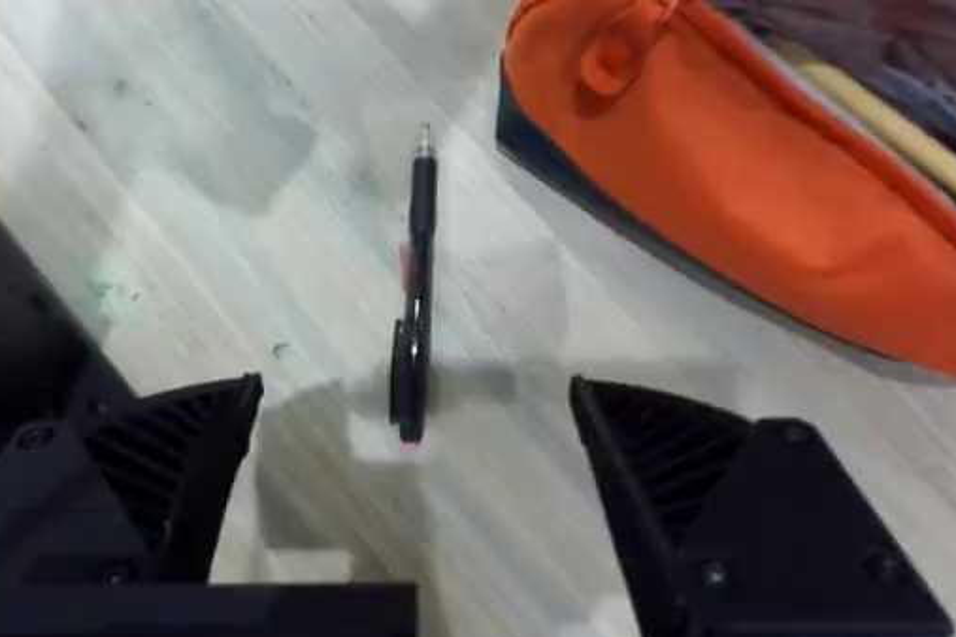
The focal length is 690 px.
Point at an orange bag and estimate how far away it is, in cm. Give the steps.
Position in the image: (740, 179)
Edge pixels: (703, 263), (824, 111)
Size in the image = √((824 − 703)² + (263 − 111)²) = 194 px
Real size ≈ 7.0 cm
Depth = focal length × real size / size in the image = 690 × 7.0 / 194 = 24.9 cm
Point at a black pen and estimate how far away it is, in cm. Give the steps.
Position in the image: (413, 300)
Edge pixels: (404, 443), (428, 124)
Size in the image = √((428 − 404)² + (443 − 124)²) = 320 px
Real size ≈ 14.6 cm
Depth = focal length × real size / size in the image = 690 × 14.6 / 320 = 31.5 cm
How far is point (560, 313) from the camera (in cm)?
30.9
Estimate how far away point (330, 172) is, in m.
0.323
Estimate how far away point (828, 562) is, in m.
0.108
